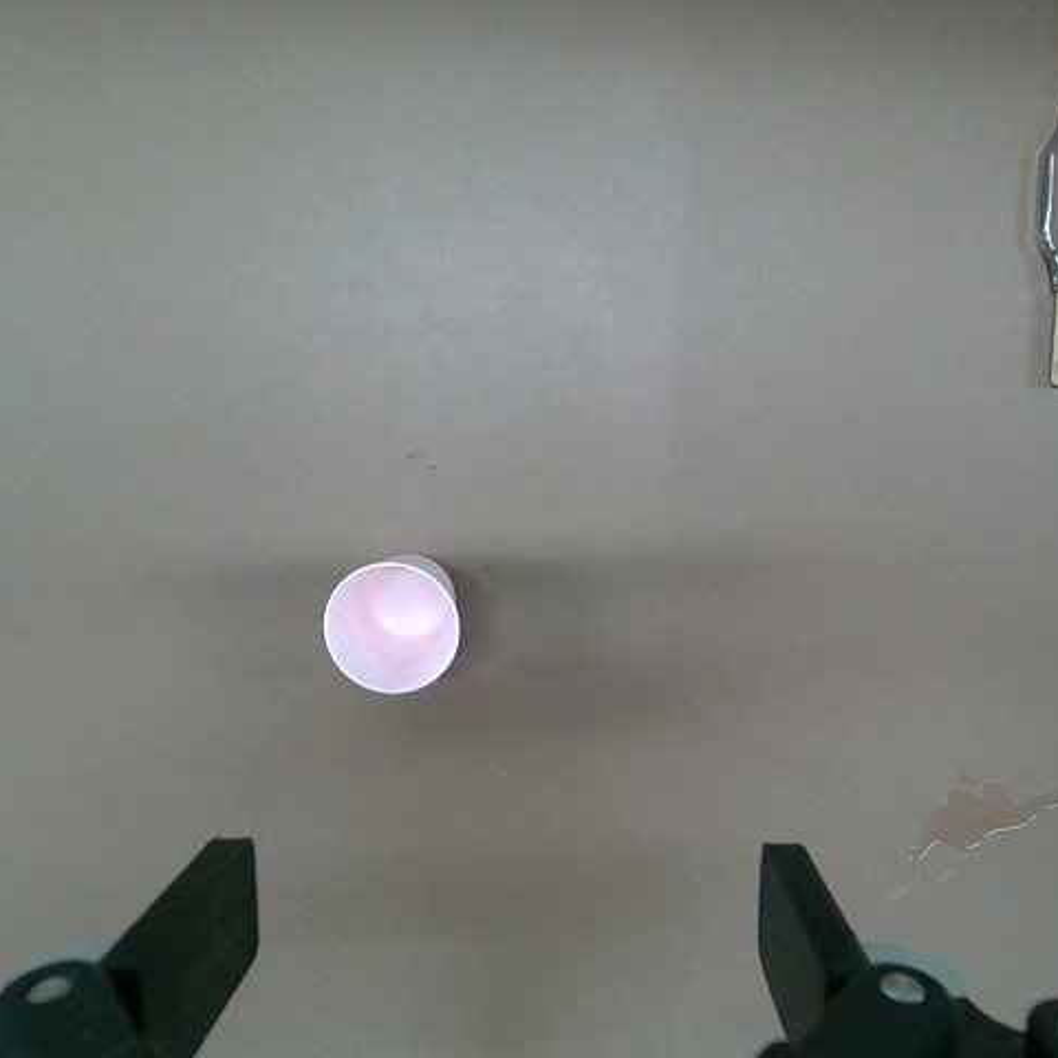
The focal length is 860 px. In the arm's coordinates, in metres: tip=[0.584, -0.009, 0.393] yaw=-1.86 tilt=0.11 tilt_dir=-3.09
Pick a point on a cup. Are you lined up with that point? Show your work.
Cup: pixel (391, 616)
Spot straight below the gripper: (529, 519)
Gap right in the picture: about -0.092 m
Gap up in the picture: about -0.060 m
Picture right, in the arm's axes = (cos(yaw), sin(yaw)) = (cos(-1.86), sin(-1.86)) = (-0.285, -0.958)
Picture up, in the arm's axes = (-sin(yaw), cos(yaw)) = (0.958, -0.285)
Move = gap right * picture right + gap up * picture up = -0.092 * (-0.285, -0.958) + (-0.060) * (0.958, -0.285) = (-0.031, 0.105) m
New position = tip + move = (0.584, -0.009) + (-0.031, 0.105) = (0.553, 0.096) m
Distance to move = sqrt((-0.031)^2 + 0.105^2) = 0.109 m
Lined up (within 0.02 m)? 0.109 >= 0.02, so no
